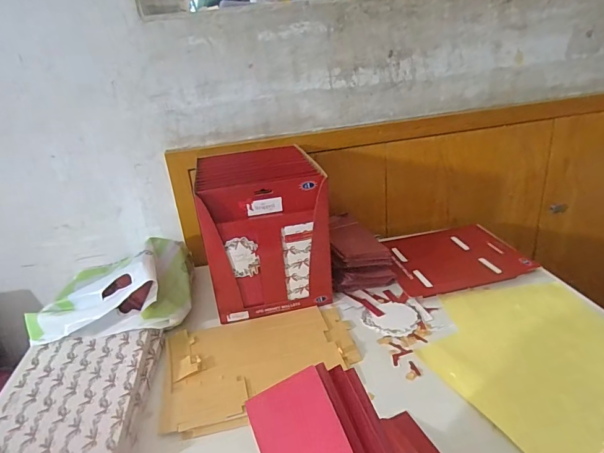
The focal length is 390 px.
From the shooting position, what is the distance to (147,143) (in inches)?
30.57

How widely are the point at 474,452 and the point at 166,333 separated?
1.560 ft

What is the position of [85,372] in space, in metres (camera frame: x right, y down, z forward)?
(-0.313, 0.212, 0.548)

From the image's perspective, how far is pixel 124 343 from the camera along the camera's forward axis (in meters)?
0.596

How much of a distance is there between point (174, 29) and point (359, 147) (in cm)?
43.2

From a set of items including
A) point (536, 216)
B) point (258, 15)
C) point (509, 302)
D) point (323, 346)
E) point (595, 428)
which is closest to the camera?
point (595, 428)

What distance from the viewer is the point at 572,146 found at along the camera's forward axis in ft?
3.128

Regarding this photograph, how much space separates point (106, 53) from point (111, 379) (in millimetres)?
568

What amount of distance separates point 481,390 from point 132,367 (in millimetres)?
474

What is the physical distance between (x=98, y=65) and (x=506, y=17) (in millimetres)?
824

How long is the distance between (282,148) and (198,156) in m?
0.169

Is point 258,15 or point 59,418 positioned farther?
point 258,15

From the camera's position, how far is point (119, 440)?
1.473 feet

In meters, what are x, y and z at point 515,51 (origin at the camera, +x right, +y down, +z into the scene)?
(0.461, -0.380, 0.862)

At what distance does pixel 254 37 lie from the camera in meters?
0.744

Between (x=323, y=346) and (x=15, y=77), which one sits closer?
(x=323, y=346)

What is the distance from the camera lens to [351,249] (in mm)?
729

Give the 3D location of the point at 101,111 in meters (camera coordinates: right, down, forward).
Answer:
(-0.390, -0.224, 0.740)

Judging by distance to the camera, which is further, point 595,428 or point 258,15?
point 258,15

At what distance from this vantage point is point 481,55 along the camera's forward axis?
852 millimetres

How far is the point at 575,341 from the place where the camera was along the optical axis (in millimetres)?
564

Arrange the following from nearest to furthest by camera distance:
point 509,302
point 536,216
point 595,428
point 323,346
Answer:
point 595,428 → point 323,346 → point 509,302 → point 536,216

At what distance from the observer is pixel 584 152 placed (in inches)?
40.04
